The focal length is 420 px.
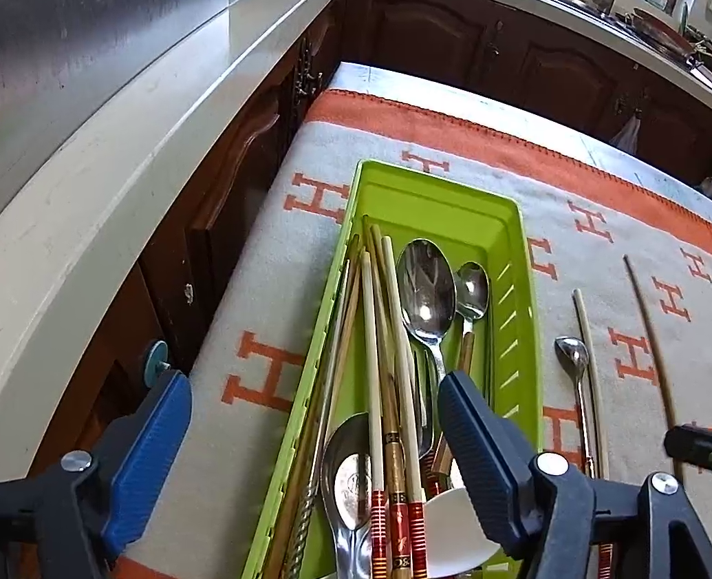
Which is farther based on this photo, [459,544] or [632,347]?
[632,347]

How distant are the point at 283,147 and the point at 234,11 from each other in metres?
0.227

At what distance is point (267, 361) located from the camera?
0.747 ft

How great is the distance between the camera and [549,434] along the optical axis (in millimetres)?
232

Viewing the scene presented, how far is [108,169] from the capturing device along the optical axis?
0.523 ft

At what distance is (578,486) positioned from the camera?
69mm

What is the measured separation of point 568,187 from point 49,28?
0.456 meters

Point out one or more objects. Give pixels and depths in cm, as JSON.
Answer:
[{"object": "pale chopstick", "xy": [587, 345], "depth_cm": 27.6}, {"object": "red-banded chopsticks", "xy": [397, 524], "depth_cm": 16.8}]

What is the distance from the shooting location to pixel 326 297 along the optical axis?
20.5 centimetres

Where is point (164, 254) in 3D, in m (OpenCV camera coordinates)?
(-0.126, -0.023, 0.258)

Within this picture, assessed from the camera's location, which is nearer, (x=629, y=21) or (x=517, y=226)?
(x=517, y=226)

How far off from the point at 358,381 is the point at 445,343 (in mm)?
61

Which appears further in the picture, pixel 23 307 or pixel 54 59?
pixel 54 59

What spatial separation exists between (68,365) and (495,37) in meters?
0.971

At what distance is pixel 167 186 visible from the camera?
0.191 metres

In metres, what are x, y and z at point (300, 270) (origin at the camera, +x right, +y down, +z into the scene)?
(-0.036, -0.012, 0.270)

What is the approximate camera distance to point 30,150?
0.141 metres

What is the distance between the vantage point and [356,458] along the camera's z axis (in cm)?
19.1
